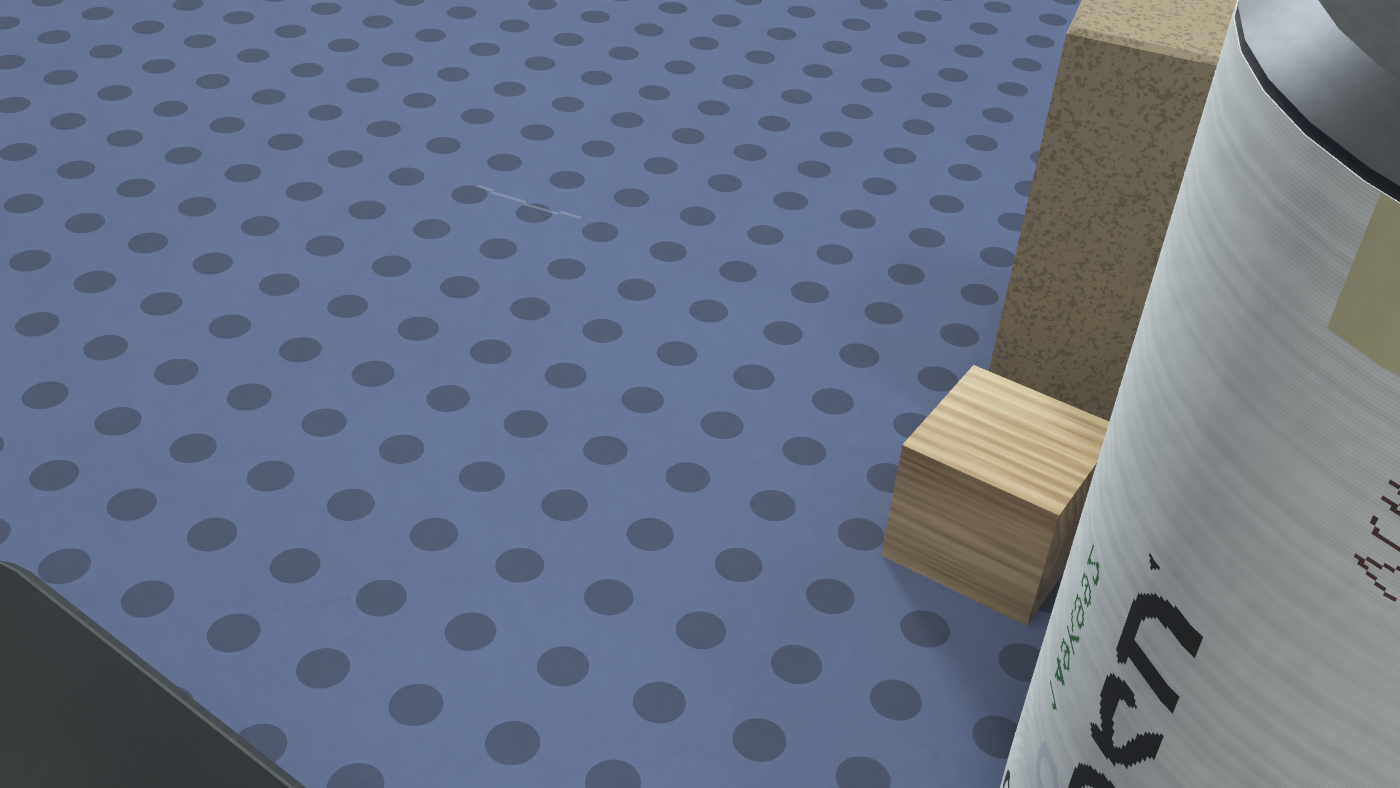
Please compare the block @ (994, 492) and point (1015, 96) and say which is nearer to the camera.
The block @ (994, 492)

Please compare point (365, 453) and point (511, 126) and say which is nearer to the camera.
Point (365, 453)

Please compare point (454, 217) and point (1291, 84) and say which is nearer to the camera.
Point (1291, 84)

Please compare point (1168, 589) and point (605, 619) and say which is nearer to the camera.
Point (1168, 589)

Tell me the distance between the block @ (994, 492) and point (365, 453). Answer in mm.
About 95 millimetres

